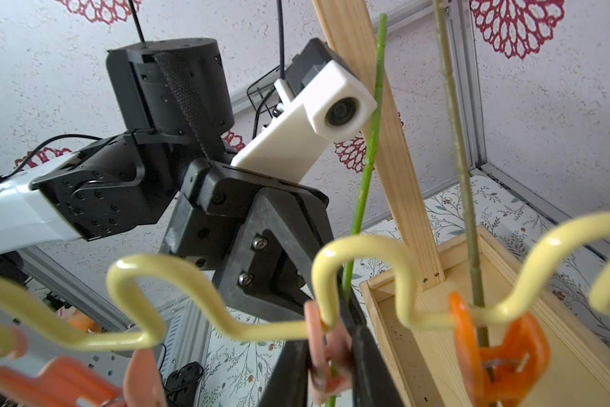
How far apart are the jaw tips and the pink clip at (331,347), in cm?
Answer: About 1.6 centimetres
